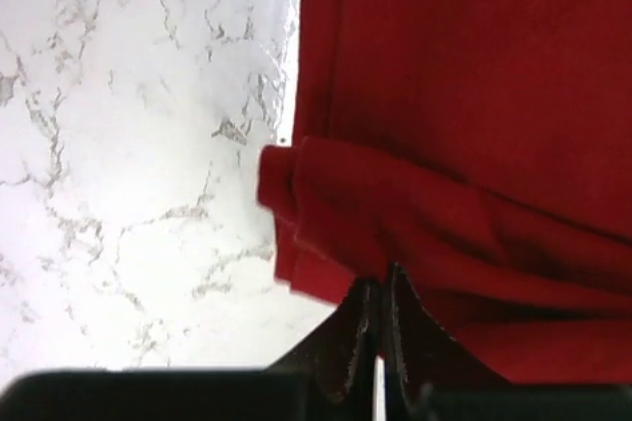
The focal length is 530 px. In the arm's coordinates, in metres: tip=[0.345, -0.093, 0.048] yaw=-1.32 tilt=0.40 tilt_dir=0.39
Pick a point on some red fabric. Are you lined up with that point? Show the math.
Red fabric: at (553, 91)
Spot straight below the gripper: (385, 246)
Gap right in the image: about 0.049 m
Gap up in the image: about 0.046 m
Image right, in the arm's axes = (cos(yaw), sin(yaw)) = (cos(-1.32), sin(-1.32)) = (0.248, -0.969)
Image up, in the arm's axes = (-sin(yaw), cos(yaw)) = (0.969, 0.248)
Move = gap right * image right + gap up * image up = 0.049 * (0.248, -0.969) + 0.046 * (0.969, 0.248) = (0.057, -0.036) m
New position = tip + move = (0.345, -0.093) + (0.057, -0.036) = (0.402, -0.129) m
Length of the move = sqrt(0.057^2 + (-0.036)^2) = 0.067 m
Lined up (within 0.02 m)? 0.067 >= 0.02, so no
